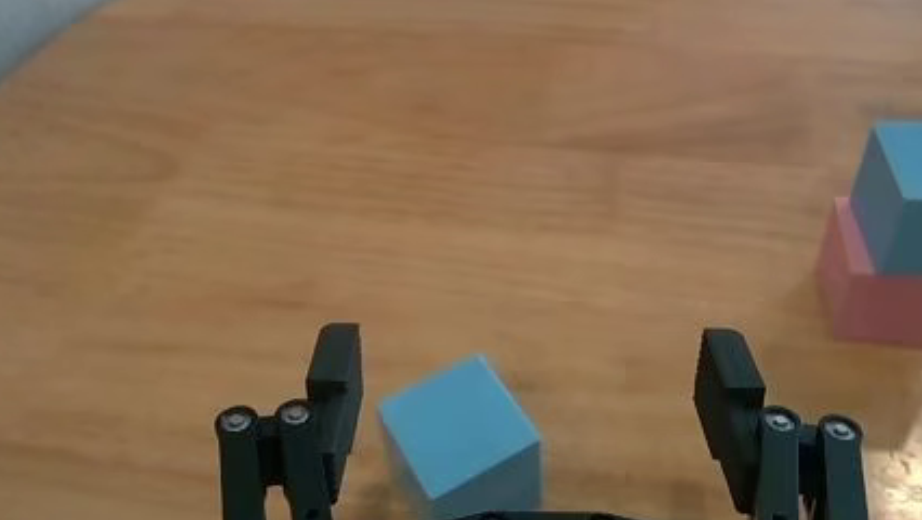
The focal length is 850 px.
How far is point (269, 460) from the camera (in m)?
0.14
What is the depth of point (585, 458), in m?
0.23
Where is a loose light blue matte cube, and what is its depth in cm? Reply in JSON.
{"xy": [459, 432], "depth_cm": 20.0}
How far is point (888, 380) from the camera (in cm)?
23.9
